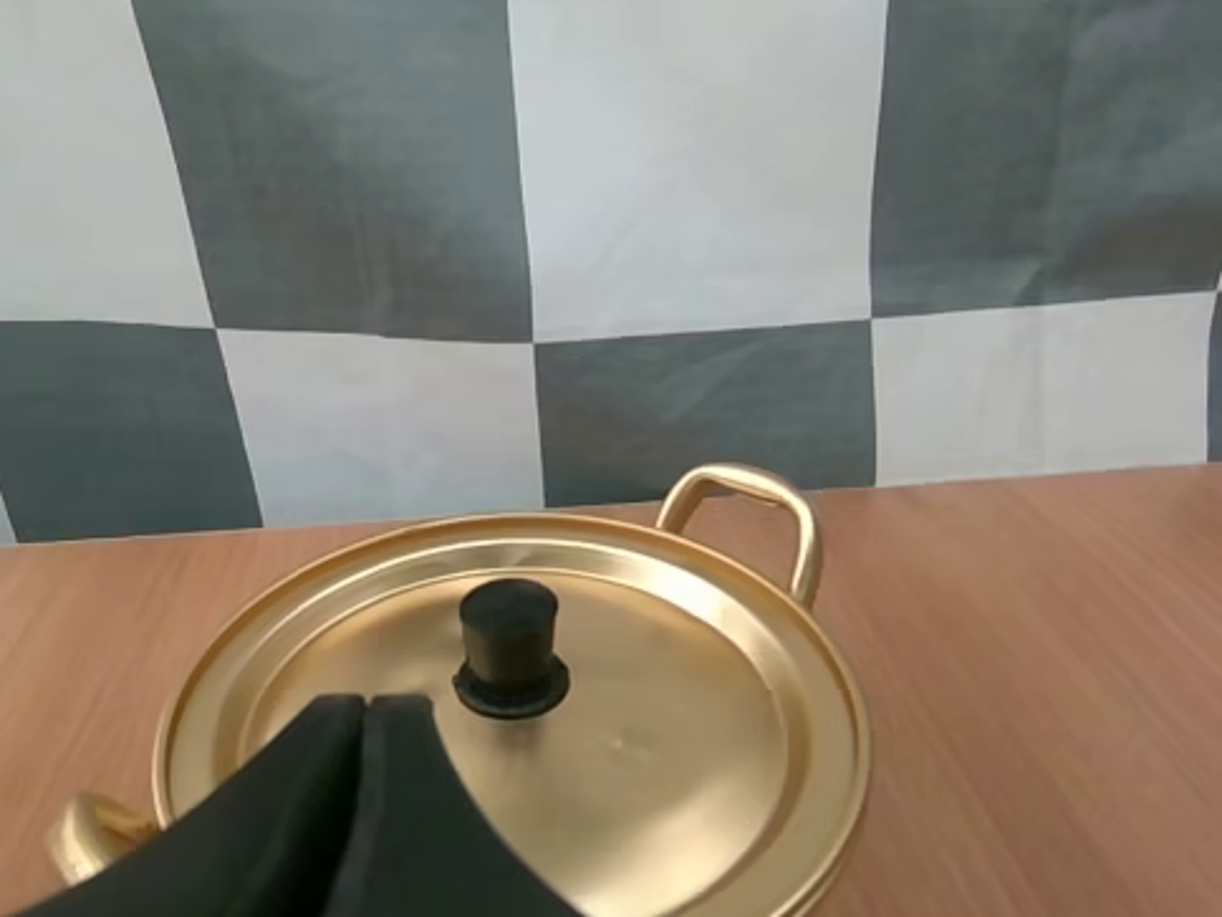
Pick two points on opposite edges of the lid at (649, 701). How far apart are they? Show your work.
Actual size: about 16.8 cm
Endpoints: (273, 586), (867, 768)
Apparent size = sqrt((867 - 273)^2 + (768 - 586)^2) = 621 px
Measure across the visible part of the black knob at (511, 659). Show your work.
Actual size: about 3.3 cm
Endpoints: (511, 579), (511, 718)
Apparent size = 718 - 579 = 139 px
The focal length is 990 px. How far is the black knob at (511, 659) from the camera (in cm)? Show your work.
Distance = focal length * actual size / apparent size = 990 * 3.3 / 139 = 23.5 cm
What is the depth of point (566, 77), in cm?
41.8
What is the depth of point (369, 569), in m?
0.301
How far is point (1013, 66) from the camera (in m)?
0.412
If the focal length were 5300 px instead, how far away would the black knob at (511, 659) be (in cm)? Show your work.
Distance = focal length * actual size / apparent size = 5300 * 3.3 / 139 = 125.8 cm
